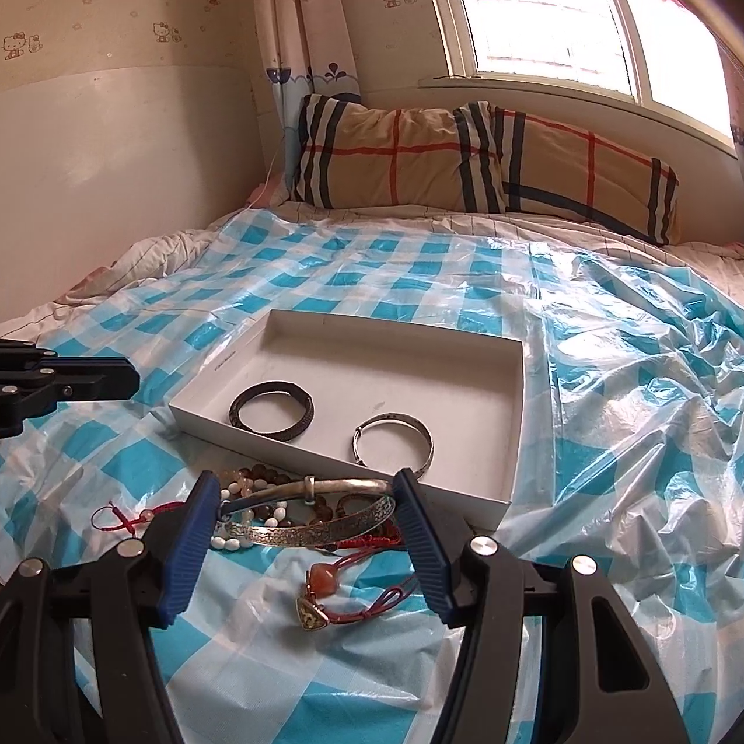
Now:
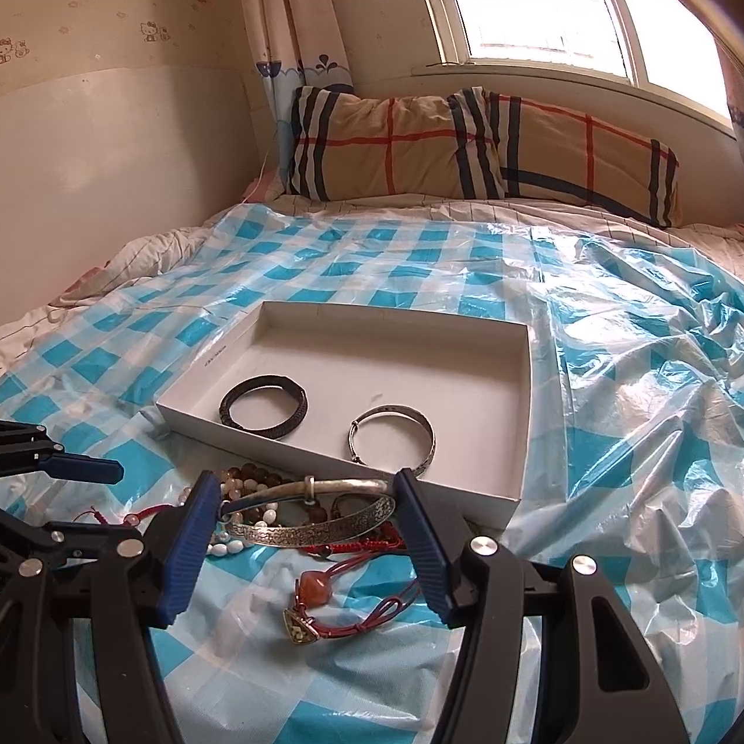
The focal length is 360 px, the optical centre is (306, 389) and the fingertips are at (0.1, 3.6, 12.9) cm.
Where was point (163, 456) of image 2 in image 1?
[175, 455]
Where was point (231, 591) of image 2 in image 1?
[245, 582]
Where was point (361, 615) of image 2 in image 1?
[366, 603]
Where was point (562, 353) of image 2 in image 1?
[554, 369]
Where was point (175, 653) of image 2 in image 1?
[192, 640]
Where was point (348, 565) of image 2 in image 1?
[353, 559]
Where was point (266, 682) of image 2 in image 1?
[279, 664]
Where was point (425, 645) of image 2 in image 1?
[424, 631]
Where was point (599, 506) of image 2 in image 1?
[584, 511]
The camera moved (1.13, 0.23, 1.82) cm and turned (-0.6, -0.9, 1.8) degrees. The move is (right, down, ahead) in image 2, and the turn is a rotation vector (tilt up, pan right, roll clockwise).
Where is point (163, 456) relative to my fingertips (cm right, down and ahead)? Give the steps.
In image 1: (175, 455)
Lens distortion: too large to triangulate
Estimated depth ≈ 27.7 cm
Right of the camera ≈ -11.9 cm
Down from the camera ≈ 5.5 cm
Offset = (right, down, depth) − fingertips = (-11.9, 5.5, 27.7) − (0.1, 3.6, 12.9) = (-12.0, 1.9, 14.8) cm
If I closed now, would that point be between the fingertips? no
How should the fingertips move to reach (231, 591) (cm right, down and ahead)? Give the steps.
In image 1: (245, 582)
Lens distortion: too large to triangulate
Estimated depth ≈ 16.9 cm
Right of the camera ≈ -4.1 cm
Down from the camera ≈ 10.9 cm
Offset = (right, down, depth) − fingertips = (-4.1, 10.9, 16.9) − (0.1, 3.6, 12.9) = (-4.2, 7.3, 4.0) cm
If I closed now, would that point be between the fingertips? no
